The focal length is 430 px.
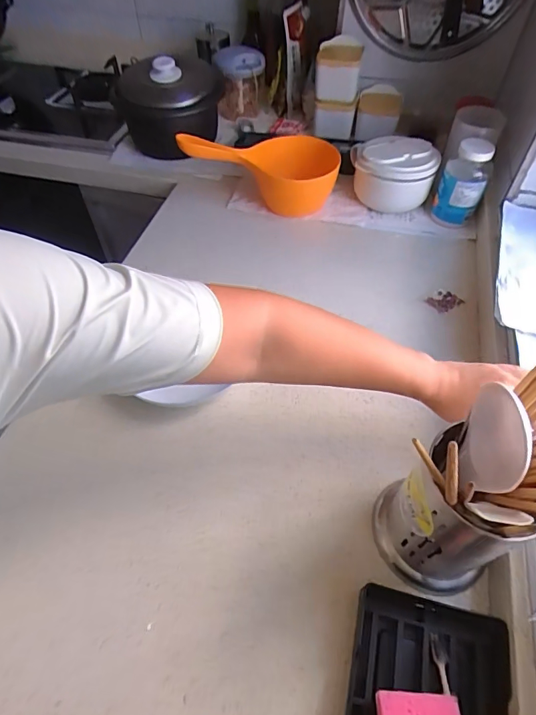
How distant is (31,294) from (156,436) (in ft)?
1.15

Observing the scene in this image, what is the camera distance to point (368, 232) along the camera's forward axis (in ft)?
2.67

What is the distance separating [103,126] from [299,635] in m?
1.10

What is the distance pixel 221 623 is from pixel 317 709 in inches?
4.42

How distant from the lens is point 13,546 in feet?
1.55

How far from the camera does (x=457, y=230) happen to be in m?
0.80

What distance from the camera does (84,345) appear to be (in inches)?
9.68

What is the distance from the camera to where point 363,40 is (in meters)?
0.92

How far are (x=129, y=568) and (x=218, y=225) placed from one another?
2.237 ft

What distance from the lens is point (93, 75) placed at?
1094mm

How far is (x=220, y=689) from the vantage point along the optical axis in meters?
0.39

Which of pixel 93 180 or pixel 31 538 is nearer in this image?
pixel 31 538

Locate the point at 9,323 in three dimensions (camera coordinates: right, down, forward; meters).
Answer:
(-0.128, -0.017, 0.213)

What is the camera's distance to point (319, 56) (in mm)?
933

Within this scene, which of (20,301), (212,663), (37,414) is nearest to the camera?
(20,301)

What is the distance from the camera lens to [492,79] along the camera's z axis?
37.07 inches

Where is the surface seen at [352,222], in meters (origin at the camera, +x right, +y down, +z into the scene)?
(0.160, -0.256, 0.814)

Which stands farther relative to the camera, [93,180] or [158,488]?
[93,180]

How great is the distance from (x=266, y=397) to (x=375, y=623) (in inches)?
10.98

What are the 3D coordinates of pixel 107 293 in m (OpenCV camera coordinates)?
(-0.095, -0.038, 0.255)

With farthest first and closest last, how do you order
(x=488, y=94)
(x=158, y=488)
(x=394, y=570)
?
(x=488, y=94) > (x=158, y=488) > (x=394, y=570)

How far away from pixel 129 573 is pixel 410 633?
0.29 m

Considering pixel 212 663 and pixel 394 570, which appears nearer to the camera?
pixel 212 663
